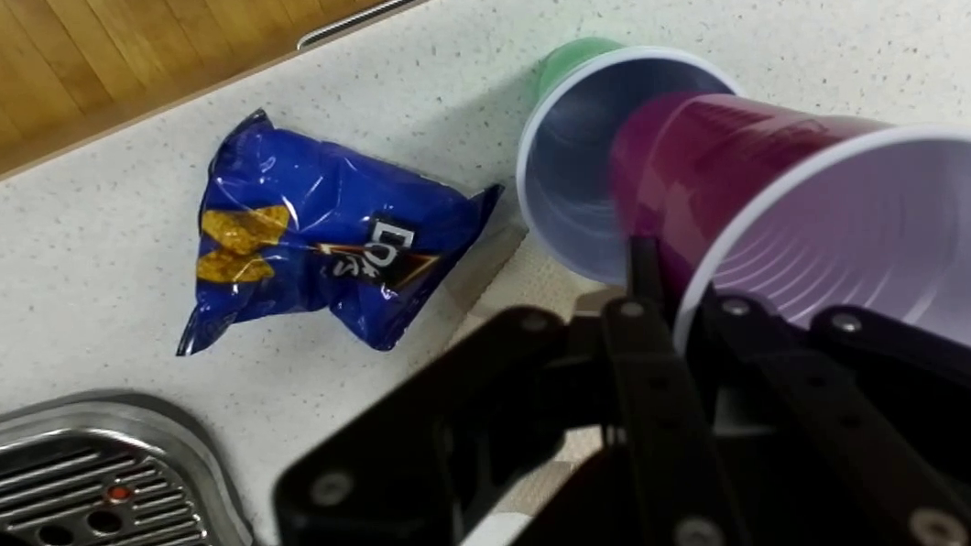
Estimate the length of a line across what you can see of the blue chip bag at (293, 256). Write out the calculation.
Real size ≈ 11.4 cm
Edges: (198, 226), (427, 299)
Size in the image = sqrt((427 - 198)^2 + (299 - 226)^2) = 240 px
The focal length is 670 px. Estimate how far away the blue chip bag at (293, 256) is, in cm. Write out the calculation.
Depth = focal length * real size / size in the image = 670 * 11.4 / 240 = 31.8 cm
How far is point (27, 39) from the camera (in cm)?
117.0
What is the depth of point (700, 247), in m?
0.136
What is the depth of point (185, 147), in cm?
34.7
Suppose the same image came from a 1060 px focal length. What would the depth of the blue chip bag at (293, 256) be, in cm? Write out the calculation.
Depth = focal length * real size / size in the image = 1060 * 11.4 / 240 = 50.4 cm
